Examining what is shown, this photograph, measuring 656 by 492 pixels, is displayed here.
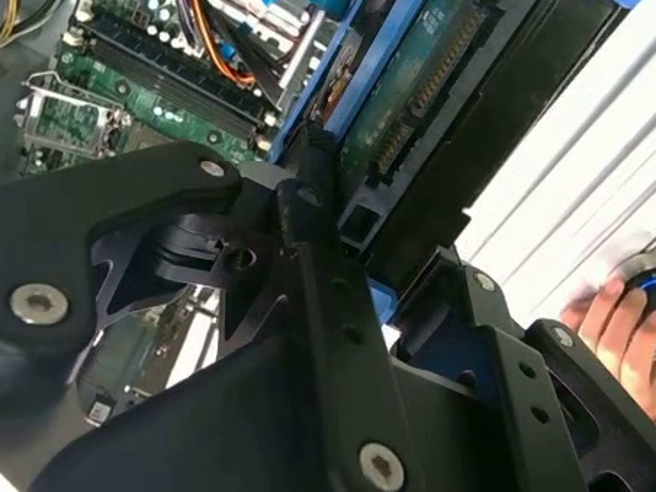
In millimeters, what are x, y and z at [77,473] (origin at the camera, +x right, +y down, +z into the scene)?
(-25, 23, 59)

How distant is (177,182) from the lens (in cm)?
10.3

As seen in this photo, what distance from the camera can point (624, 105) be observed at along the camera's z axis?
0.413m

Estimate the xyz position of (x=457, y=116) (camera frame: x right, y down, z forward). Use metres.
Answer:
(0.027, -0.026, 0.116)

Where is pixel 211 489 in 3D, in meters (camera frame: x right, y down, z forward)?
(-0.013, 0.027, 0.064)

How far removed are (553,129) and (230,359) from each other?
0.406 m

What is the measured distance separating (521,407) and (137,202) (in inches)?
2.68

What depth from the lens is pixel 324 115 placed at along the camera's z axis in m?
0.173

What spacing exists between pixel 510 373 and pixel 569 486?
0.020 meters

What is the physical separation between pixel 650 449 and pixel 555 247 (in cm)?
41.5

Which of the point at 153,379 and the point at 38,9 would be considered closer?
the point at 38,9

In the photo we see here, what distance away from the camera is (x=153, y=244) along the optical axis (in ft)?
0.344

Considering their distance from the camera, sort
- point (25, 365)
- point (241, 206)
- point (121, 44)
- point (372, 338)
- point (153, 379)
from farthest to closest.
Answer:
point (153, 379), point (121, 44), point (241, 206), point (372, 338), point (25, 365)

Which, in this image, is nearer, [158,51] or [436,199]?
[436,199]

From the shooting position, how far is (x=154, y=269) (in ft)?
0.354

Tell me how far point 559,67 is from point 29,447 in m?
0.106

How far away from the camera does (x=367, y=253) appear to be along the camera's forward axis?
13.3cm

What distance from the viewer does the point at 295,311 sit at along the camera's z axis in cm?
9.0

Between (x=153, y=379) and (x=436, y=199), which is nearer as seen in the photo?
(x=436, y=199)

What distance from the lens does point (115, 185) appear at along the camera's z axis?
0.308ft

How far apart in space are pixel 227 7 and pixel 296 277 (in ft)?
0.961

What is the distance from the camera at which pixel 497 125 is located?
11.6cm

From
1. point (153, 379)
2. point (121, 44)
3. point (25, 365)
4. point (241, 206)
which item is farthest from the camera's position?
point (153, 379)
